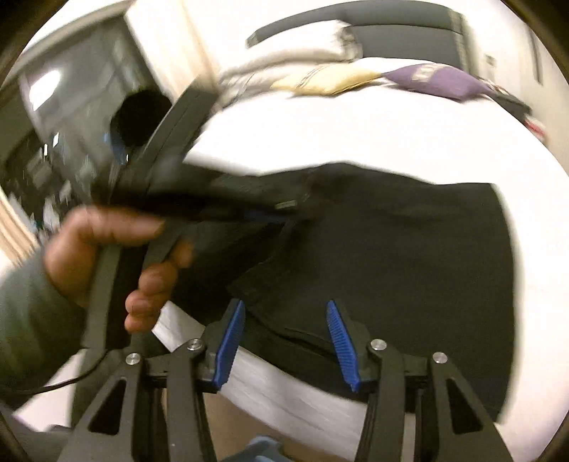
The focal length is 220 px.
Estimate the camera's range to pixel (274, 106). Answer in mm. About 825 mm.
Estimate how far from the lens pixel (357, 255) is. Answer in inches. Estimated at 7.9 in.
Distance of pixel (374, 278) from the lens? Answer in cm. Around 18.2 cm.
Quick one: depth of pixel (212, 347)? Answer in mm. The camera is 77 mm from pixel (212, 347).
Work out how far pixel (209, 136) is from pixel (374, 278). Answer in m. Close to 0.877 m.
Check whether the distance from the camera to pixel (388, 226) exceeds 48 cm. No.
